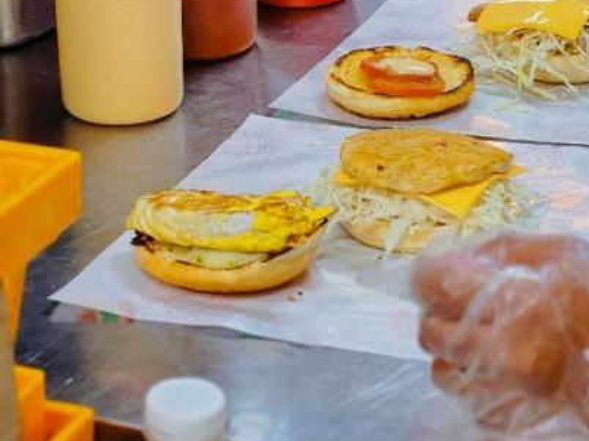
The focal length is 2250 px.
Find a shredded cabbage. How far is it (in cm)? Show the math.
Location: (418, 211)
Opposite edges: (309, 194), (529, 211)
Size in the image = √((529 - 309)² + (211 - 194)²) = 221 px
Actual size ≈ 12.3 cm
Depth = focal length · actual size / size in the image = 2250 · 12.3 / 221 = 125.2 cm
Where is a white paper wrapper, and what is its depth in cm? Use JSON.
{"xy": [375, 284], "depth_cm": 120.9}
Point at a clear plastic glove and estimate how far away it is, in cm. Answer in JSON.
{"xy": [586, 343], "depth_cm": 109.4}
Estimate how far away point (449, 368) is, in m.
1.099
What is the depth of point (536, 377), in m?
1.087
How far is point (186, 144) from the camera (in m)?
1.374
